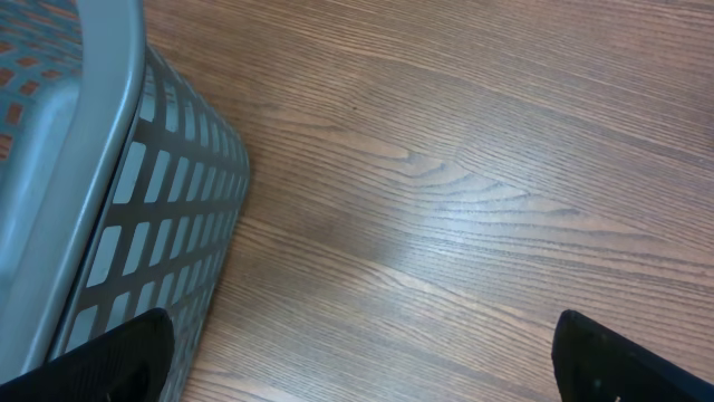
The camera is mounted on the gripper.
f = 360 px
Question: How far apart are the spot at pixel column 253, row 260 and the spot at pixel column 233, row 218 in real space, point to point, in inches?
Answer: Around 2.5 in.

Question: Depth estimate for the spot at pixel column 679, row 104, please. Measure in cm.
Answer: Around 37.5 cm.

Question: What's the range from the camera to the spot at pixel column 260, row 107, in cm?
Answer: Around 39.3 cm.

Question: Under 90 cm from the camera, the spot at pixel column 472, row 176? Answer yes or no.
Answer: Yes.

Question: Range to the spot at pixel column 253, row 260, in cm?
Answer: Around 38.9 cm.

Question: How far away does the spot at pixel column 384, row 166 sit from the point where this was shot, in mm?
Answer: Around 386 mm.

